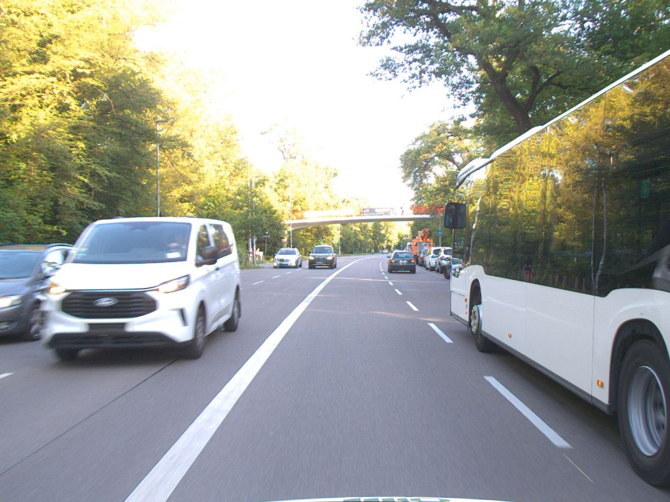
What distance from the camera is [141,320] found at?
948 cm

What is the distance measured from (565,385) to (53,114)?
28.4 m

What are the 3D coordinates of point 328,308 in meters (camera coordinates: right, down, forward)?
(-0.17, 1.41, 17.38)

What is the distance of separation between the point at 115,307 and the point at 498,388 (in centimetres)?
525

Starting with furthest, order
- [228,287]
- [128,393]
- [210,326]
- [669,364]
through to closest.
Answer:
[228,287] > [210,326] > [128,393] > [669,364]

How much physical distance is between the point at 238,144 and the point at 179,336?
210 ft

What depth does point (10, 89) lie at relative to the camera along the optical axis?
86.4 feet

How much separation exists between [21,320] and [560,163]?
9.36m

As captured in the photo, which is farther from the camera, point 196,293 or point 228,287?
point 228,287

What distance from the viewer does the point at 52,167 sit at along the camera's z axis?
99.2ft

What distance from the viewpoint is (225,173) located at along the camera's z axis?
234ft

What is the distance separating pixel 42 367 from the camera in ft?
29.2

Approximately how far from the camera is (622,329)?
5.02 metres

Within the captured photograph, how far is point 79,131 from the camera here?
30090 millimetres

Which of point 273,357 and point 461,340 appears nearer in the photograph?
point 273,357

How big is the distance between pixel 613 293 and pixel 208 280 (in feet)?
20.7

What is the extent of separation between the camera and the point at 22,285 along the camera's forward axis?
479 inches

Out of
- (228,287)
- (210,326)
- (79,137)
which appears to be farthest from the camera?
(79,137)

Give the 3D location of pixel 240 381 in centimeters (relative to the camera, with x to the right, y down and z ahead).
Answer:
(-108, 144, 788)

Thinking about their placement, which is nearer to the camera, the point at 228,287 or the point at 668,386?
the point at 668,386

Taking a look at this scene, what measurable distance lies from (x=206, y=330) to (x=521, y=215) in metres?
5.13

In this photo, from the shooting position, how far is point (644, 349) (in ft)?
15.2

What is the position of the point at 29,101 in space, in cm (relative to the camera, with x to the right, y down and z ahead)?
(-1231, -576, 2780)
